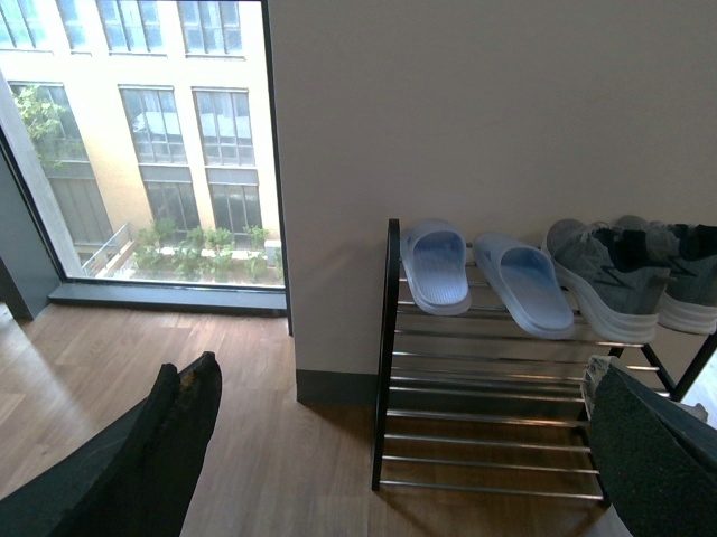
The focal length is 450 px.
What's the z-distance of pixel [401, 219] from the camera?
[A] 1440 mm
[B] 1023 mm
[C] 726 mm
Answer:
[C] 726 mm
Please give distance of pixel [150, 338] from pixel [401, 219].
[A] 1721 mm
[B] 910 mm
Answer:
[B] 910 mm
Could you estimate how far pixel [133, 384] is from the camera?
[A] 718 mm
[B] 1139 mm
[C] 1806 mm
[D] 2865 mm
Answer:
[B] 1139 mm
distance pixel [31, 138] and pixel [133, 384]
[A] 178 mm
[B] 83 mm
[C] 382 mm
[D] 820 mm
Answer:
[D] 820 mm
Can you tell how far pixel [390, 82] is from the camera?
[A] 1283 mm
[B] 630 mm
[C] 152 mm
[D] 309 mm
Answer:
[B] 630 mm
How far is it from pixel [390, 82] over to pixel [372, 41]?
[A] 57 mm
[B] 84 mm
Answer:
[A] 57 mm
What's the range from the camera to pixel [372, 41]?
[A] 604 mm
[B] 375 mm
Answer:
[A] 604 mm
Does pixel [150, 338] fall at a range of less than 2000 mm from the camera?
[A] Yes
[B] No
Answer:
[A] Yes
